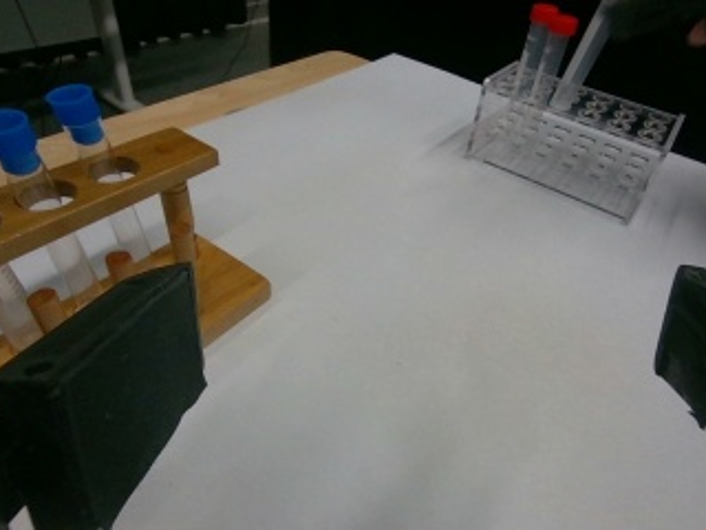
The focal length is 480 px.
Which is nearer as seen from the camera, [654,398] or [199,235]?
[654,398]

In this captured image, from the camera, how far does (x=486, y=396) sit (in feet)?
0.815

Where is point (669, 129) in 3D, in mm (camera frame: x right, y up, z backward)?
(259, 111, -373)

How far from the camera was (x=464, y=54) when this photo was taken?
1114mm

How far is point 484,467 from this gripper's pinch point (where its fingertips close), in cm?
14.4

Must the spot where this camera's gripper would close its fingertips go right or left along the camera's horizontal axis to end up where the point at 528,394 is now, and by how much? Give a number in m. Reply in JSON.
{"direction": "right", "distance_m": 0.077}

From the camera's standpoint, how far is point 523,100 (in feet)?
1.303

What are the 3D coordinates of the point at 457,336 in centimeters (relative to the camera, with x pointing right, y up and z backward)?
(6.2, -4.2, -27.7)

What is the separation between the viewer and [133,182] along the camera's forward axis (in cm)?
21.8

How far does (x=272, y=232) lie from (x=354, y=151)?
139 mm

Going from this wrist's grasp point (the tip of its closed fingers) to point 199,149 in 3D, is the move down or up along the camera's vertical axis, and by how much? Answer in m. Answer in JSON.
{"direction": "up", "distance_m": 0.065}

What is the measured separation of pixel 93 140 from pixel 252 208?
15.4cm

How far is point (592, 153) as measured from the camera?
0.381 m

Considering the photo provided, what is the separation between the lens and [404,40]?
125.5 cm

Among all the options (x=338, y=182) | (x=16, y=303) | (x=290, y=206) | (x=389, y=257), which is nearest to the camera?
(x=16, y=303)

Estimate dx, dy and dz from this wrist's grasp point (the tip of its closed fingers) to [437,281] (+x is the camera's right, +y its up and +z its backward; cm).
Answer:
(3.9, -0.3, -19.9)

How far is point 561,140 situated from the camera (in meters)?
0.390

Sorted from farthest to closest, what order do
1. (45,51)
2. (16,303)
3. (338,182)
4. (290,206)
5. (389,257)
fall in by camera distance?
(45,51)
(338,182)
(290,206)
(389,257)
(16,303)

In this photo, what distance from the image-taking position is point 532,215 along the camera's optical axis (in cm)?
38.1

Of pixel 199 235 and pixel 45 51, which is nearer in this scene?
pixel 199 235

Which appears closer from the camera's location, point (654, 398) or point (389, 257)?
point (654, 398)

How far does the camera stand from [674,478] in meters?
0.220

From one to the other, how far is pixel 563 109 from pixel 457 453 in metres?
0.300

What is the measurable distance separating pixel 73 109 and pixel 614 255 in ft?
1.143

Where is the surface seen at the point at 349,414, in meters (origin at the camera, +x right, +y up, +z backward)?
(-0.001, -0.073, -0.235)

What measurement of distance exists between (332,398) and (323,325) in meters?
0.048

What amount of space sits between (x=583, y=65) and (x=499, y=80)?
0.072 m
